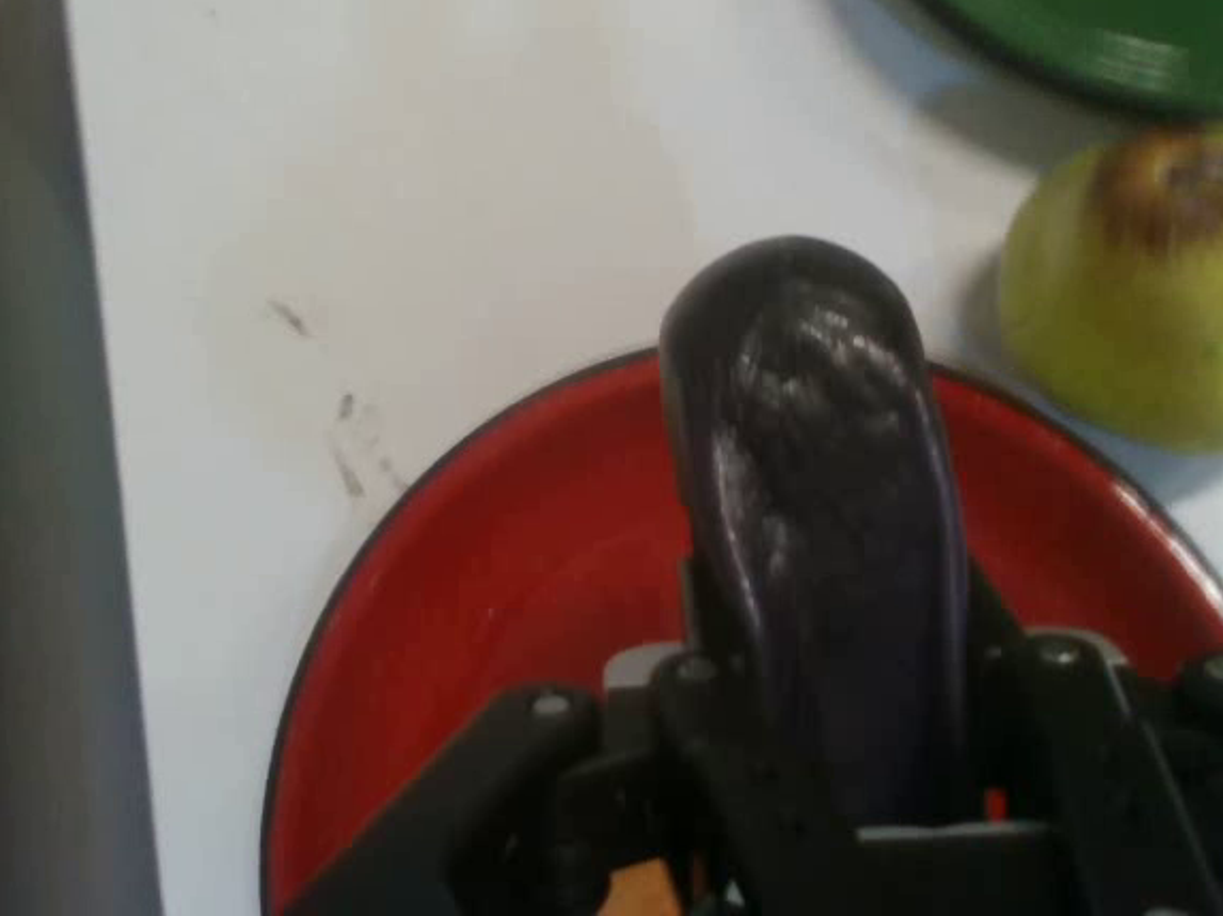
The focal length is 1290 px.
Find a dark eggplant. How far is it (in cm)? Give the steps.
Position in the image: (797, 393)
Endpoints: (693, 557), (959, 514)
Size in pixels = √((959 - 693)² + (557 - 514)²) = 269 px
Physical size ≈ 3.3 cm
Distance = focal length · physical size / size in pixels = 1290 · 3.3 / 269 = 15.8 cm
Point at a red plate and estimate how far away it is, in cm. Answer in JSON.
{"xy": [521, 564], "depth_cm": 35.3}
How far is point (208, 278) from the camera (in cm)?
40.0
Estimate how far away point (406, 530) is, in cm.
33.3
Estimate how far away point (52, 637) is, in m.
0.387
